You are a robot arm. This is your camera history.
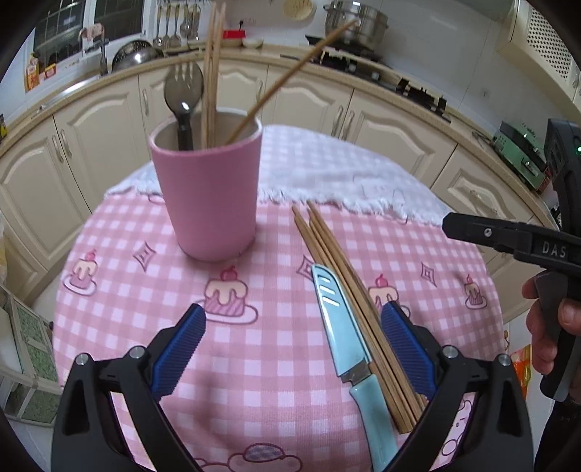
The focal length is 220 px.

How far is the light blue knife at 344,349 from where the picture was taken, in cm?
15.6 cm.
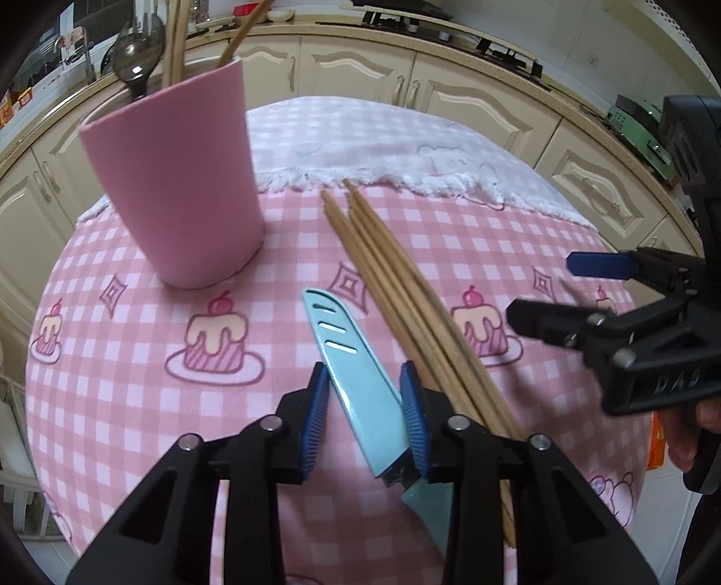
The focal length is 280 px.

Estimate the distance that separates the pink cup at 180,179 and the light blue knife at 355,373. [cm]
11.4 cm.
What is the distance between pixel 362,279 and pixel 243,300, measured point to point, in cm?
6.7 cm.
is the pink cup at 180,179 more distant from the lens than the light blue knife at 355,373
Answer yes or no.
No.
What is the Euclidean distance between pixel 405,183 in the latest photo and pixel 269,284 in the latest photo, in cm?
13.1 cm.
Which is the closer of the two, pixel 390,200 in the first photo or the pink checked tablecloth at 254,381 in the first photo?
The pink checked tablecloth at 254,381 in the first photo.
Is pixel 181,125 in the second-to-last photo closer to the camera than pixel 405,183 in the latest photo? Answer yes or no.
Yes.
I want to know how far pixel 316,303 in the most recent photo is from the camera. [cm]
14.3 cm.
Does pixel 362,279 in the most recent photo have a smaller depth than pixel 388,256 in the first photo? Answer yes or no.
Yes.
